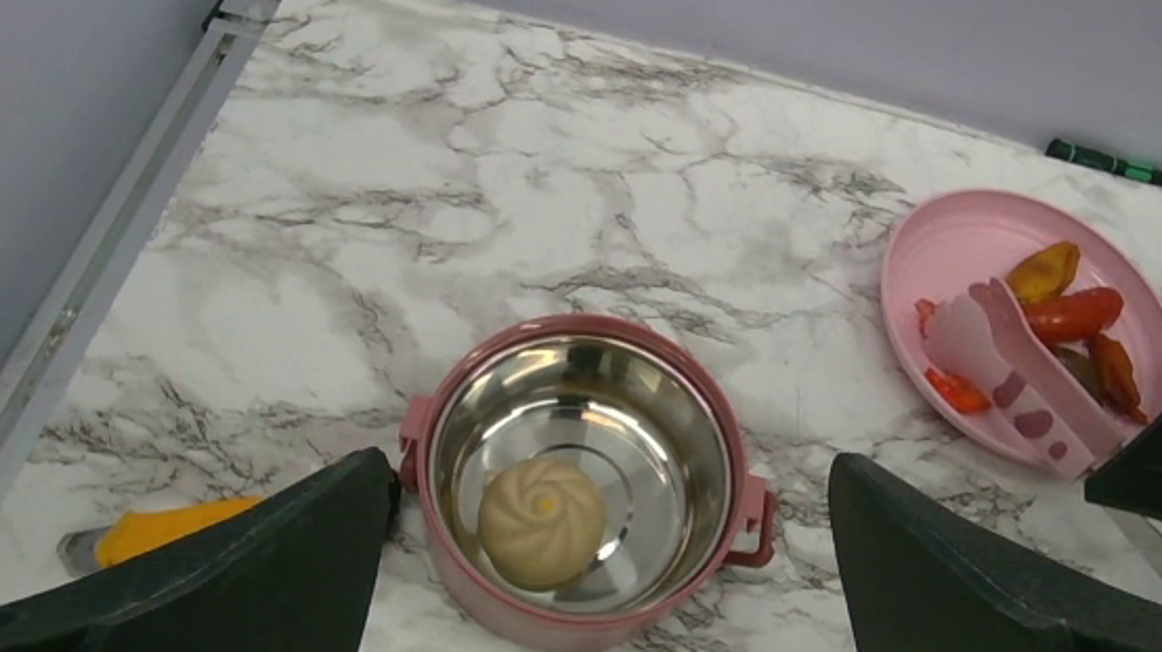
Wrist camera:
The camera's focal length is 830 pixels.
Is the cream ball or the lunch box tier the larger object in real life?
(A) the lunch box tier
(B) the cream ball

(A)

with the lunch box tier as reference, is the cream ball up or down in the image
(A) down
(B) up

(B)

